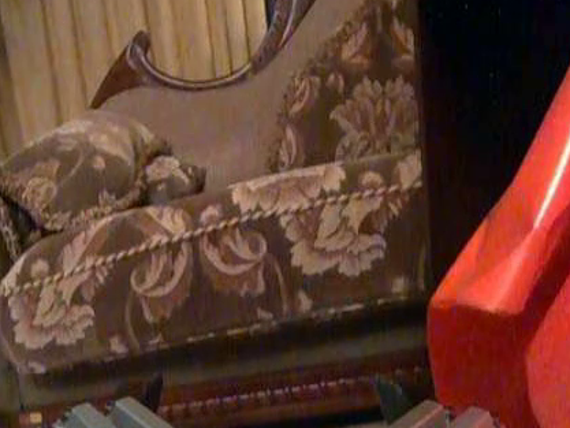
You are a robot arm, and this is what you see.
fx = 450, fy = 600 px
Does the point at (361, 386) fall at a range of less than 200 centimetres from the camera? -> yes
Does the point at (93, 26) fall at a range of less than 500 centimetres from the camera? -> yes
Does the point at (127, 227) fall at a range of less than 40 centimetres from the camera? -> no
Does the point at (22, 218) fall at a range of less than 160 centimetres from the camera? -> yes
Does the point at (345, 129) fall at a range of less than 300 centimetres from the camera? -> yes
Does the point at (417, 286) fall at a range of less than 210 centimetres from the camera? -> yes
